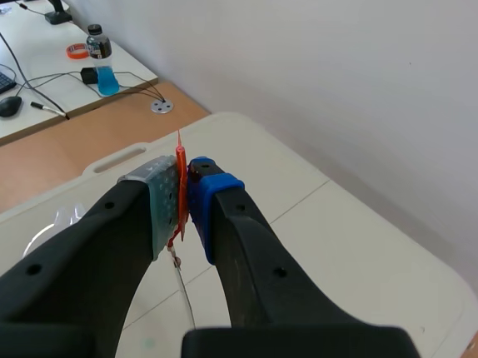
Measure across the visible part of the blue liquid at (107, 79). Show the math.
True size ≈ 9.5 cm
Edge pixels: (107, 66), (108, 95)
Apparent size = √((108 − 107)² + (95 − 66)²) = 29 px
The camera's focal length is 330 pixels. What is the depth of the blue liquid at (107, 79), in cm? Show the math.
Depth = focal length × true size / apparent size = 330 × 9.5 / 29 = 108.1 cm
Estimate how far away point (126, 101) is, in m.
1.094
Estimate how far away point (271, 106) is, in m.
0.826
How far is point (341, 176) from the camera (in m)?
0.752
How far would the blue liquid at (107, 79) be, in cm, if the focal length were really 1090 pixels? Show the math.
Depth = focal length × true size / apparent size = 1090 × 9.5 / 29 = 357.1 cm
